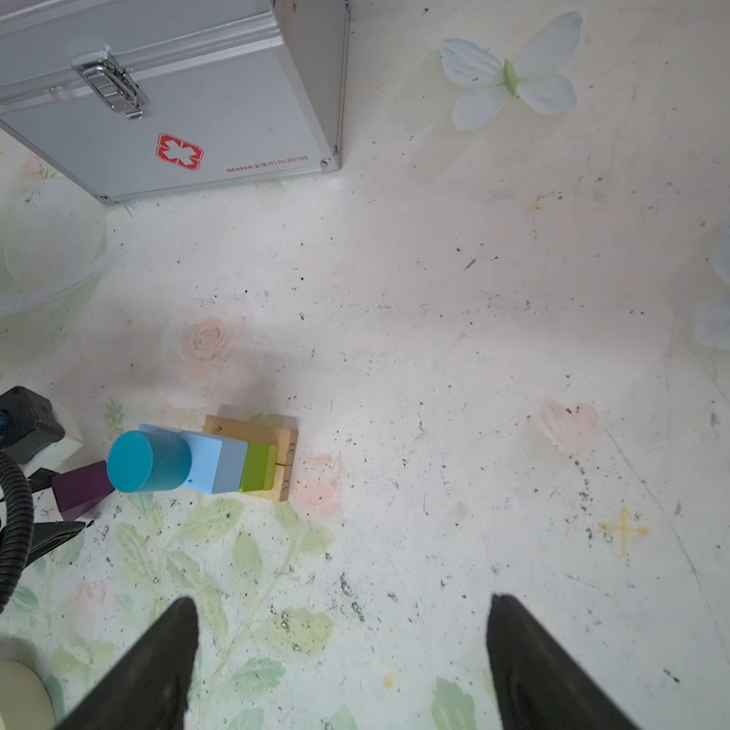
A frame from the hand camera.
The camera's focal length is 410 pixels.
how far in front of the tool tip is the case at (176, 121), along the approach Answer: 292 millimeters
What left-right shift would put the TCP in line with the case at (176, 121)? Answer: 119 millimeters left
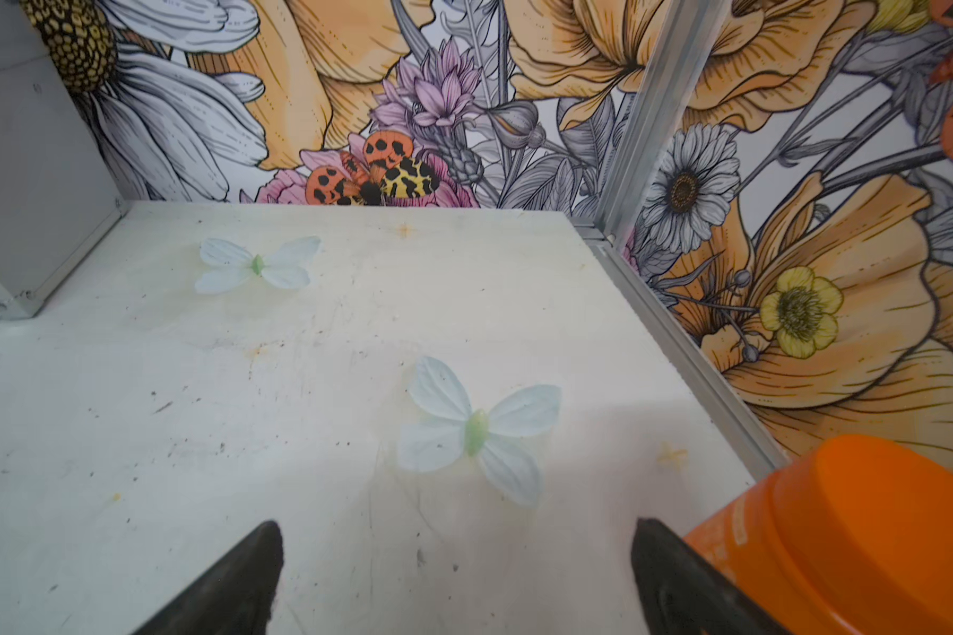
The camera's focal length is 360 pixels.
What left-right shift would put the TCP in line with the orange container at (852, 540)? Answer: 97 millimeters right
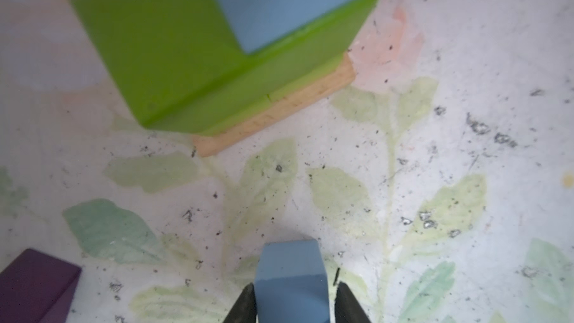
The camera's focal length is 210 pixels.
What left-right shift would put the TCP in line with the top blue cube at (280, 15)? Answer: 3 millimeters left
